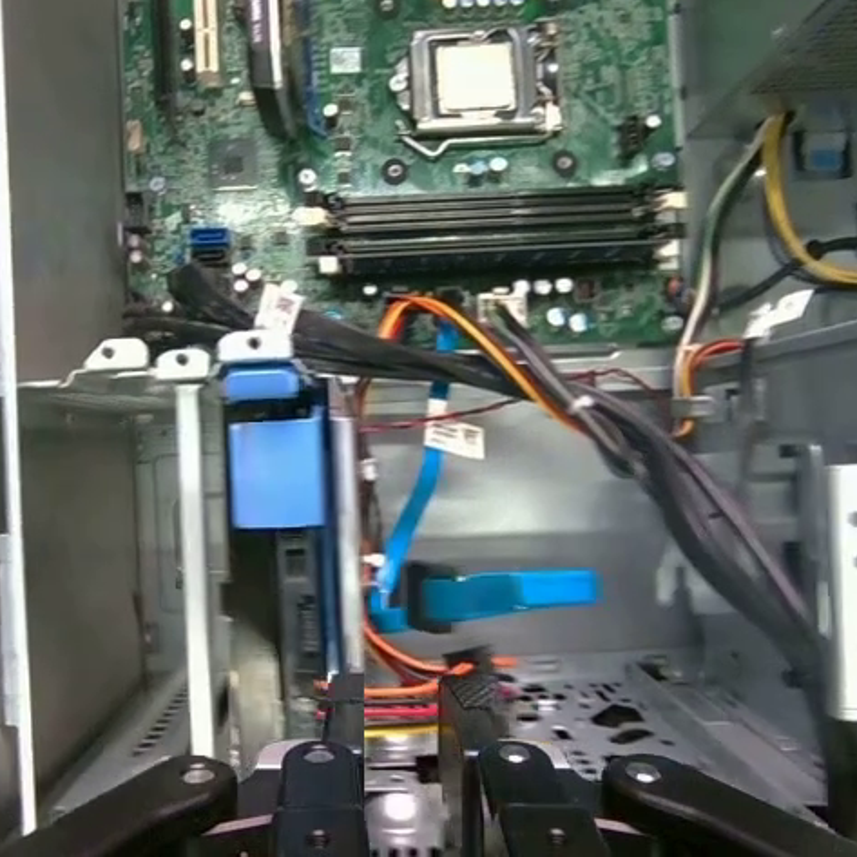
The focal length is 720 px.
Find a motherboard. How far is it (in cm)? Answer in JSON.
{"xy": [350, 149], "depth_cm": 31.8}
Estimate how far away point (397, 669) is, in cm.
22.9
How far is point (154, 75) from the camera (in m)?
0.313
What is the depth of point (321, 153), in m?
0.318
